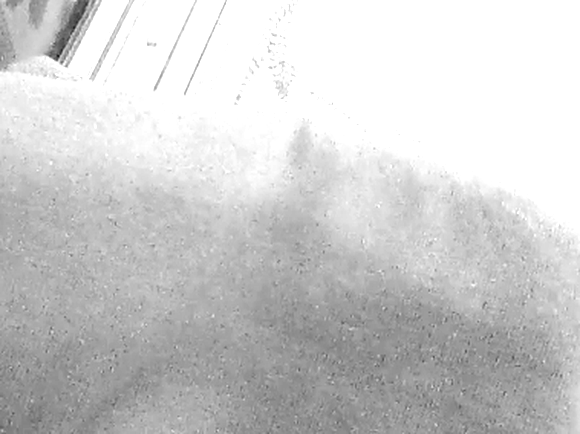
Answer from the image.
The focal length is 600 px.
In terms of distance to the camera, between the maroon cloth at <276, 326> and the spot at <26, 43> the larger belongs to the spot at <26, 43>.
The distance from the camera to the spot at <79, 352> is 84 mm.
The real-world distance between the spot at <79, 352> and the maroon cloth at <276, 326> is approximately 29 mm.
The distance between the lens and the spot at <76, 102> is 93 mm.
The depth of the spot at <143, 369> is 87 mm.
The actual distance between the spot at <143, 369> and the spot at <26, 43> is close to 166 mm.
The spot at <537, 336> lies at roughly 94 mm from the camera.
